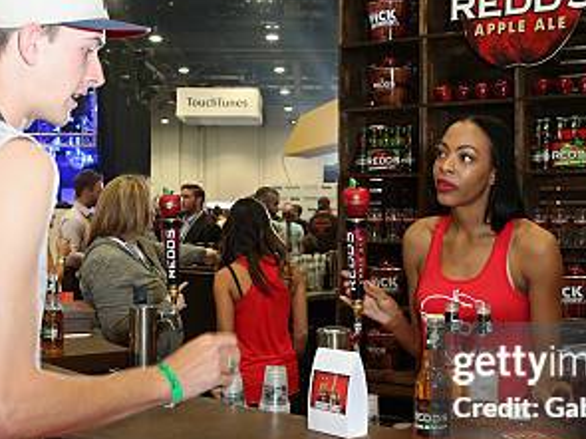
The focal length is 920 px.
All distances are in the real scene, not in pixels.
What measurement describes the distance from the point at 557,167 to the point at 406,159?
31.2 inches

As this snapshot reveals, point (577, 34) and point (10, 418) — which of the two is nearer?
point (10, 418)

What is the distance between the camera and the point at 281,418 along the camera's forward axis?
2.15 meters

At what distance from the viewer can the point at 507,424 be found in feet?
5.79

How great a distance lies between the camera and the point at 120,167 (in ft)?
42.1

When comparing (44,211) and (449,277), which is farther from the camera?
(449,277)

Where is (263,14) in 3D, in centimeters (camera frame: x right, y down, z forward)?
(-42, -291, 1326)

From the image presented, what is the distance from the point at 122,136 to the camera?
13.0 meters

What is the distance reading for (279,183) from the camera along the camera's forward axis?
20581mm

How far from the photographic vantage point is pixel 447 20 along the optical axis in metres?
4.61

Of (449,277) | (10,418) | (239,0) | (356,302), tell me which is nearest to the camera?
(10,418)

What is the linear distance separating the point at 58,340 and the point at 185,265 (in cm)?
378

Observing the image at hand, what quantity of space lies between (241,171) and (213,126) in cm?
117

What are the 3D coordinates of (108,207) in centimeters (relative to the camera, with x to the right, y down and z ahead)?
(-86, -5, 433)

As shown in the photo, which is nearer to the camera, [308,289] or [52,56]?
[52,56]

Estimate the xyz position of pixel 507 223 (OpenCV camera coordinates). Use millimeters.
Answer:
(638, 12, 2724)

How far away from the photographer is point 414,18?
4637 millimetres

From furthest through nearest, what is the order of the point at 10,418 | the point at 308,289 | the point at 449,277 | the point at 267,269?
1. the point at 308,289
2. the point at 267,269
3. the point at 449,277
4. the point at 10,418

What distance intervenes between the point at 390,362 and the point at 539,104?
1453 millimetres

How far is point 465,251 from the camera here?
2.78 metres

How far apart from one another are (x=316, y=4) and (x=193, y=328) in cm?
701

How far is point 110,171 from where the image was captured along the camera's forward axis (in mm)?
12775

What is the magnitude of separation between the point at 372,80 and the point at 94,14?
3401 mm
